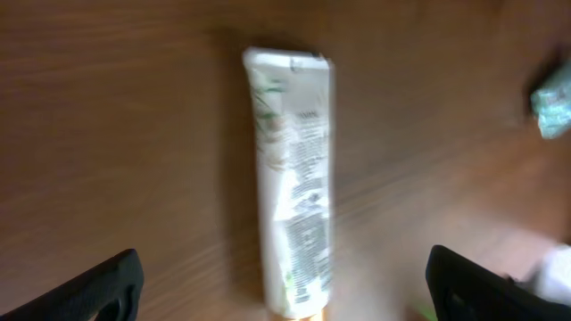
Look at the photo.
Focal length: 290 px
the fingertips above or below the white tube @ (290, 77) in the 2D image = below
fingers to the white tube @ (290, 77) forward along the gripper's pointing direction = 12.4 centimeters
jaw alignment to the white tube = 0.3 centimeters right; 3.8 centimeters up
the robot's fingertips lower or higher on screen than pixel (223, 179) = lower
